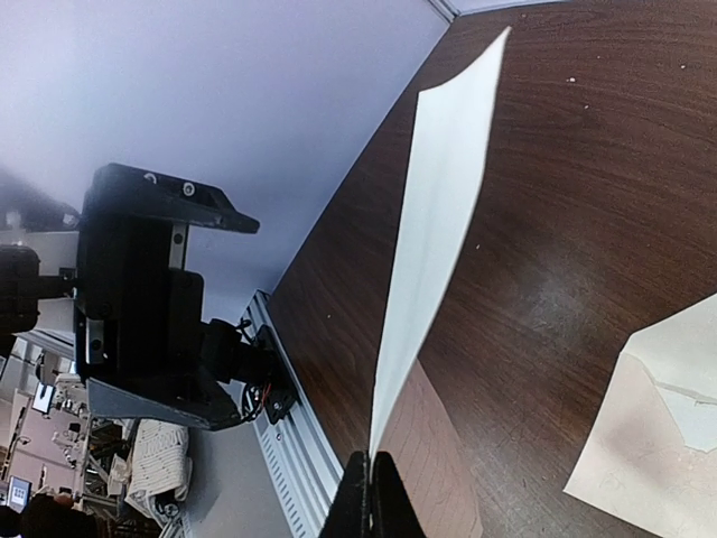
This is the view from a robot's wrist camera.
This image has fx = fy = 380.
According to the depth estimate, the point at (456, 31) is 61.2cm from the camera.
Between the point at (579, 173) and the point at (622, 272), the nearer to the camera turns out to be the point at (622, 272).
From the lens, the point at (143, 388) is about 13.9cm away.
